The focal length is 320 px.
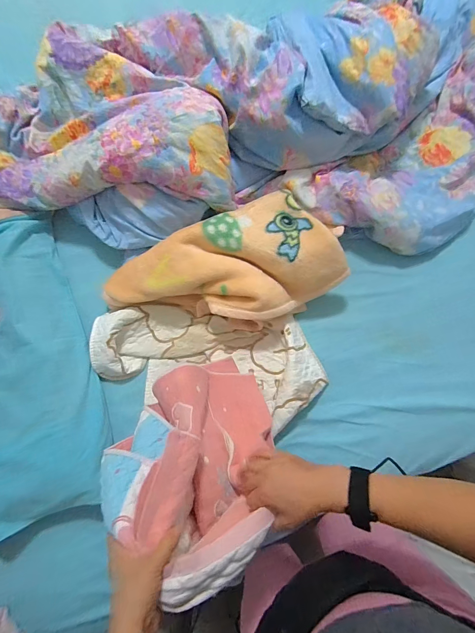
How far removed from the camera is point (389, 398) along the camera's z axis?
760 millimetres

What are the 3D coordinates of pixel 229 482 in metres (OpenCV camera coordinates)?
(-0.015, 0.298, 0.569)

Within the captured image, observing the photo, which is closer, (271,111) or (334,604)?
(334,604)

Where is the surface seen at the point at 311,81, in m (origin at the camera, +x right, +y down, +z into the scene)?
(0.152, -0.486, 0.656)

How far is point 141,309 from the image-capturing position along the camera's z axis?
2.467ft

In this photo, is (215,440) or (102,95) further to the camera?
(102,95)

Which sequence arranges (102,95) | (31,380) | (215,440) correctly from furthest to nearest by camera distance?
(102,95), (31,380), (215,440)

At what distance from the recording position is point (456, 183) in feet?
2.62

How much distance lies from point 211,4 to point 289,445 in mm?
1261

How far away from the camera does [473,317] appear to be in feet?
2.63

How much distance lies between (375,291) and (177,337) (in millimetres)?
507

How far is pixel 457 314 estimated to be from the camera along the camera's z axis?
2.645 feet

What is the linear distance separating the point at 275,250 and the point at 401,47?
519mm

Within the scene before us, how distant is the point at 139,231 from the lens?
2.463 feet

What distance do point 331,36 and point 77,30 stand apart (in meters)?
0.58

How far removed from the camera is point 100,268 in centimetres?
82.4

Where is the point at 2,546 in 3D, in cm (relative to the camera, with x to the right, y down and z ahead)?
(-48.4, 47.4, 65.6)

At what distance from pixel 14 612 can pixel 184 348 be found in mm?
624

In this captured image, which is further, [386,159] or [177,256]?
[386,159]

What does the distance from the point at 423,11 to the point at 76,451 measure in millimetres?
1341

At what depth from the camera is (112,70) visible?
714 millimetres

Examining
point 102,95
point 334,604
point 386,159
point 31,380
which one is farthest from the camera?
point 386,159

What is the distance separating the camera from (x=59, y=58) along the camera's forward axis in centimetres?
72.0
